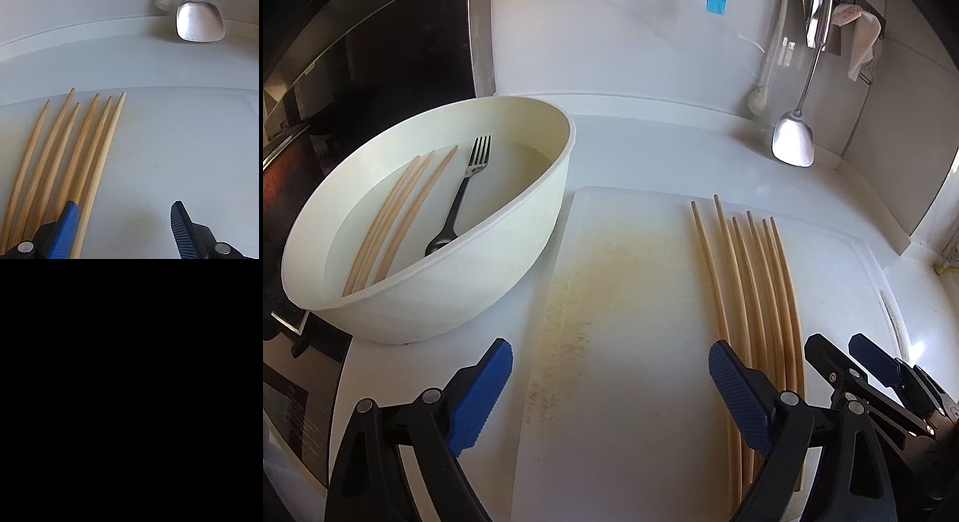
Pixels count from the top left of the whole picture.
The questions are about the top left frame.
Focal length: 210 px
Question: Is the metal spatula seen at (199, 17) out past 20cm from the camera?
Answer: yes

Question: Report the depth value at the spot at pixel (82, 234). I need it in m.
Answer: roughly 0.121m

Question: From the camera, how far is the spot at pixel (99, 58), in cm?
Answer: roughly 34.0cm

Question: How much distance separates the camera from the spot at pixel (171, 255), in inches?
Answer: roughly 4.2in

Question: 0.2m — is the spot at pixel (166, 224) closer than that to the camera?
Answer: yes

